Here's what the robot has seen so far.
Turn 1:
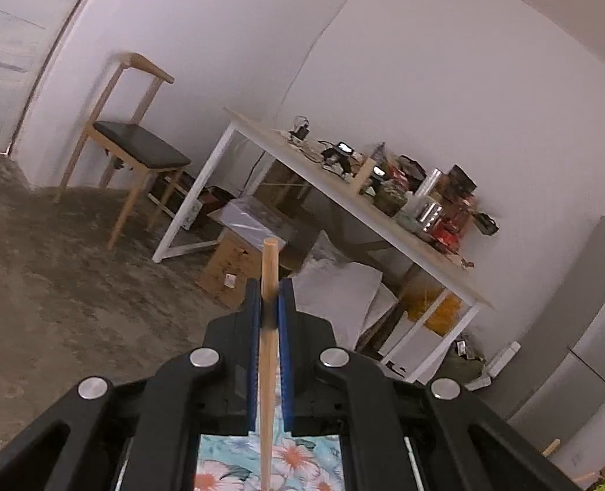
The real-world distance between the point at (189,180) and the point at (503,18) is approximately 2.57 m.
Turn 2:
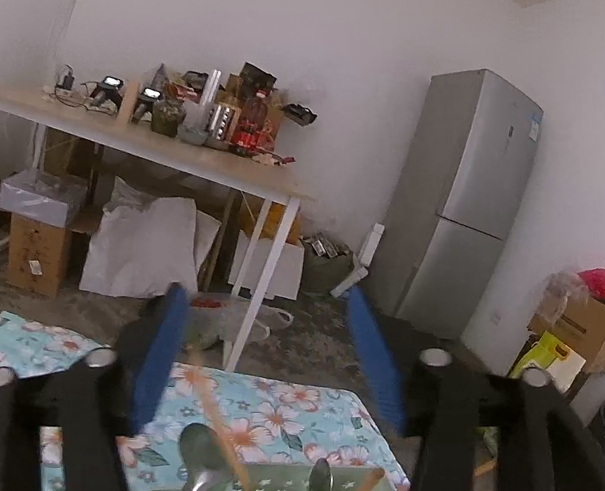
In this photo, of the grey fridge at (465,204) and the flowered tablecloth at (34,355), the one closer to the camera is the flowered tablecloth.
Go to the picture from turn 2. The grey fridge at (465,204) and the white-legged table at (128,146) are 1.72 m apart.
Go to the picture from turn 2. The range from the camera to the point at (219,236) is 1.67 m.
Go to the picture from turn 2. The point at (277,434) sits 0.40 m from the camera.
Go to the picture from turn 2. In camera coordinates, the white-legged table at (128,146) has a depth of 0.87 m.
